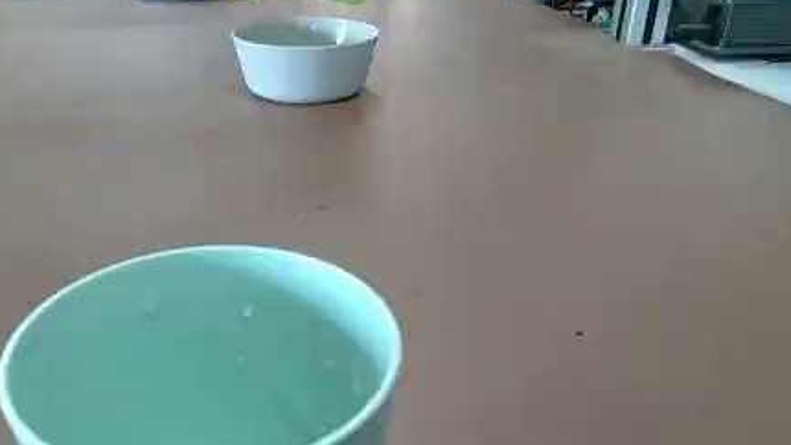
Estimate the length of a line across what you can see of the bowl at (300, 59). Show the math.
Real span ≈ 10.1 cm
Edge pixels: (240, 60), (370, 60)
Span in the image = 370 - 240 = 130 px
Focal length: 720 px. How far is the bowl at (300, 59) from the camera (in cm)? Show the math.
Depth = focal length × real span / span in the image = 720 × 10.1 / 130 = 55.9 cm
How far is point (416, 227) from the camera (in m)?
0.367
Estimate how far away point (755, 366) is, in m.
0.262
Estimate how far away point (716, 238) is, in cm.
35.4
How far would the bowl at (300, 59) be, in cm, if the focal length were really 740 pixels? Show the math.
Depth = focal length × real span / span in the image = 740 × 10.1 / 130 = 57.5 cm
